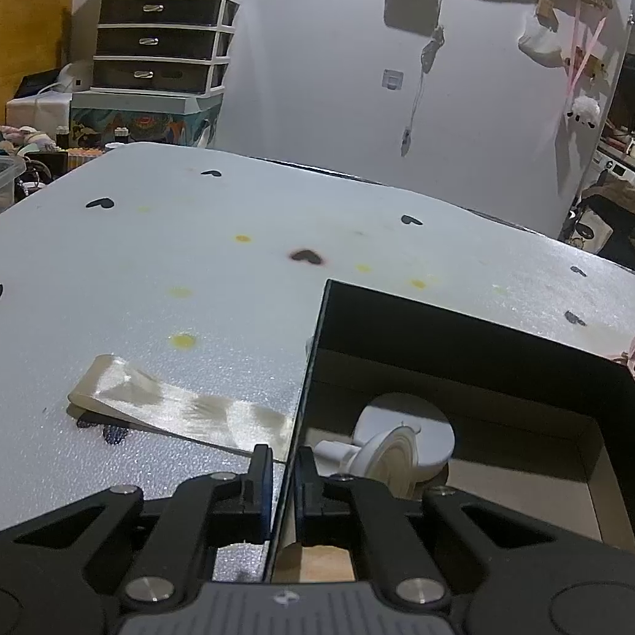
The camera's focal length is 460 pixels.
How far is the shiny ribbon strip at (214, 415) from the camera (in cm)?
24.4
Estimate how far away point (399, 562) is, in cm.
6.5
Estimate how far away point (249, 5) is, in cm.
101.3
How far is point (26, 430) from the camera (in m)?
0.203
